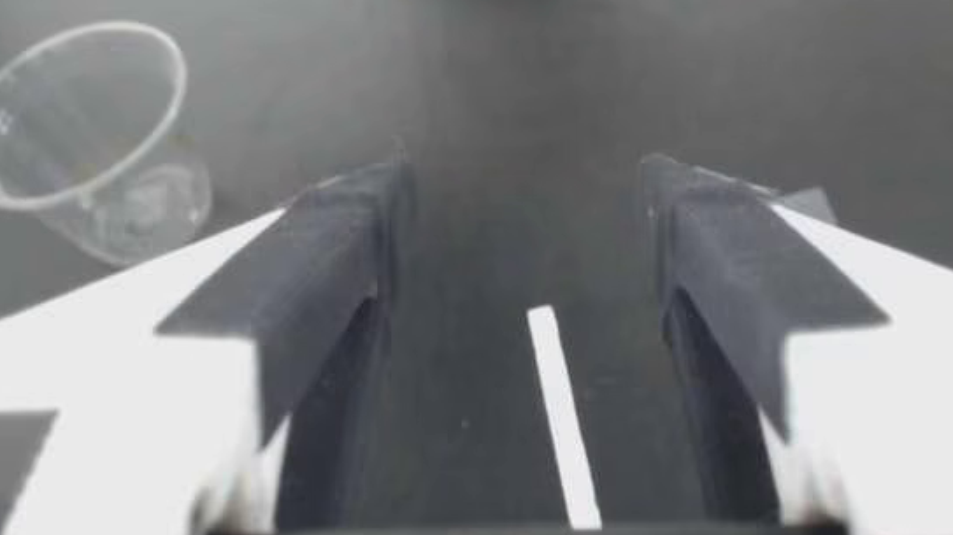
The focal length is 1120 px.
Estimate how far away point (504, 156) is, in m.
0.455
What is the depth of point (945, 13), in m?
0.458
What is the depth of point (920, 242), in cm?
39.4
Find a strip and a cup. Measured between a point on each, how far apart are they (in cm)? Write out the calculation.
Strip: at (558, 435), depth ≈ 37.5 cm
Cup: at (72, 146), depth ≈ 47.7 cm
Offset across the image ≈ 22.7 cm
Depth offset = 47.7 - 37.5 = 10.2 cm
Total distance = √(offset across the image² + depth offset²) = √(22.7² + 10.2²) = 24.9 cm
